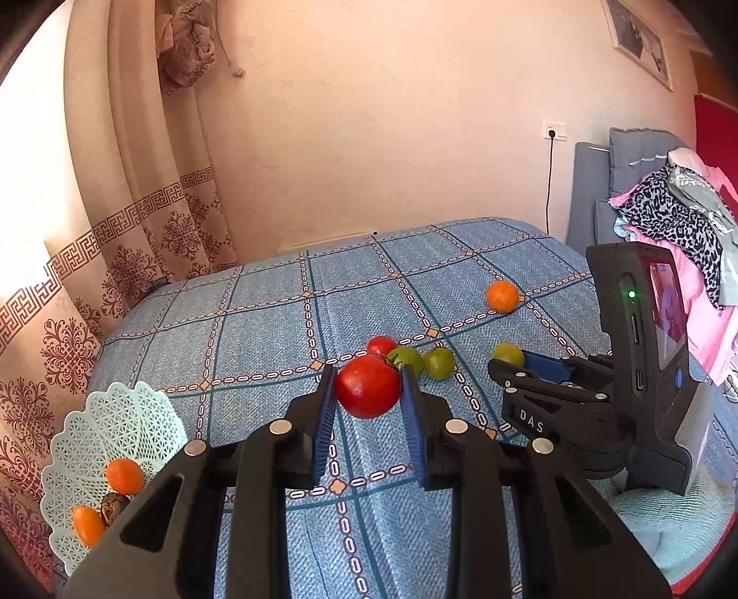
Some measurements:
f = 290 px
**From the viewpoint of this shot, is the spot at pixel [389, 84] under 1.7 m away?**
yes

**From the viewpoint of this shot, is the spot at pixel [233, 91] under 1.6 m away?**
yes

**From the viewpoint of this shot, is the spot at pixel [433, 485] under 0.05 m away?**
no

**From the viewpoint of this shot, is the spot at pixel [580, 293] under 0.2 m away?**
no

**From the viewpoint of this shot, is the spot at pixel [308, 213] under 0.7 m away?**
no

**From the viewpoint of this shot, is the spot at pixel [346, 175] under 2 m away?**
yes

